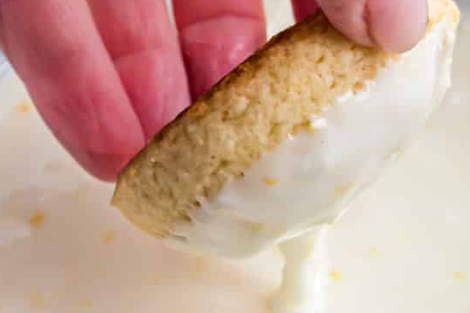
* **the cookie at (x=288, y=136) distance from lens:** 32.3 cm
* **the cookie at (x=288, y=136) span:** 6.0 cm
